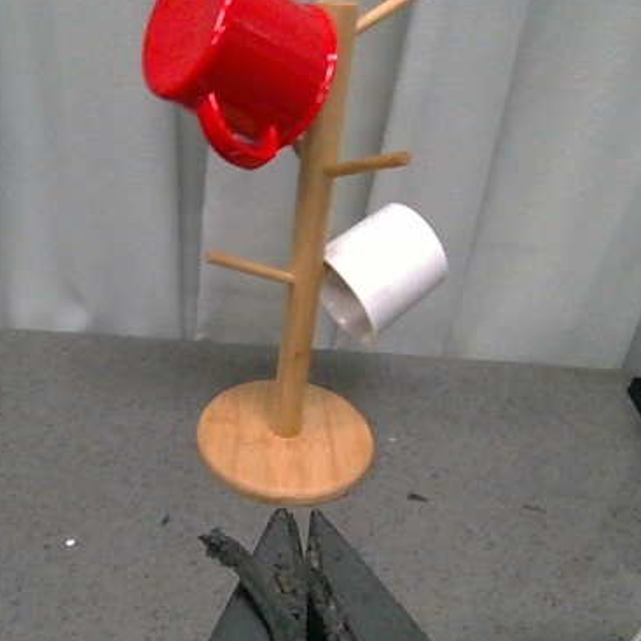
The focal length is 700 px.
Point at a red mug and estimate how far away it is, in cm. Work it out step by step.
Position in the image: (243, 55)
Opposite edges: (146, 27), (320, 104)
Size in the image = √((320 − 146)² + (104 − 27)²) = 190 px
Physical size ≈ 9.2 cm
Distance from the camera = focal length × physical size ÷ size in the image = 700 × 9.2 ÷ 190 = 33.9 cm
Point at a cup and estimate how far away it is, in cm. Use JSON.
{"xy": [386, 264], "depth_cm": 43.1}
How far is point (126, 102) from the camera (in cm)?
51.7
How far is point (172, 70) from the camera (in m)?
0.321
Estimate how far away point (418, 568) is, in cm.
43.3
